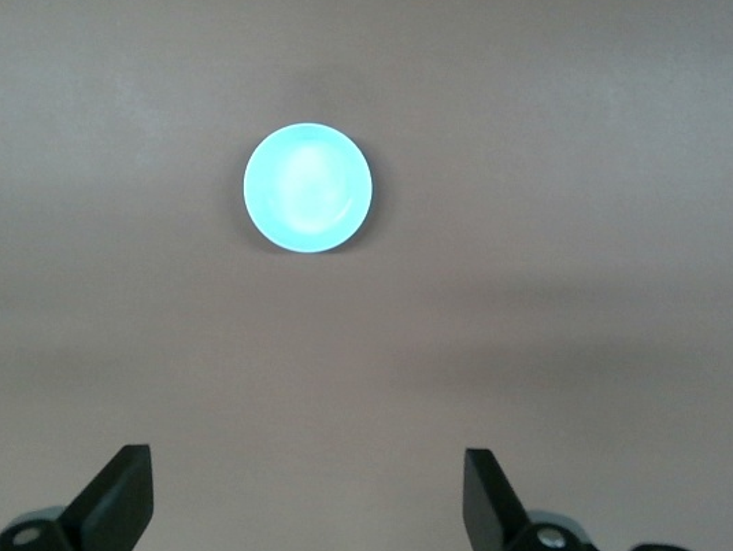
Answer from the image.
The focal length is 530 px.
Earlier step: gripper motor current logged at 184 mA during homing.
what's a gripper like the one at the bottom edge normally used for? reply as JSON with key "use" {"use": "grasping and holding objects"}
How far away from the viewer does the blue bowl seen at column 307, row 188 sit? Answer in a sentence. Relative to the camera, the blue bowl seen at column 307, row 188 sits at a depth of 0.528 m.
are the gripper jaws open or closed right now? open
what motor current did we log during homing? 184 mA
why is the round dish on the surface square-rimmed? it isn't, the rim is circular
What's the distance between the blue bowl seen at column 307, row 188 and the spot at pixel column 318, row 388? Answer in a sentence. The real-world distance between the blue bowl seen at column 307, row 188 and the spot at pixel column 318, row 388 is approximately 0.214 m.
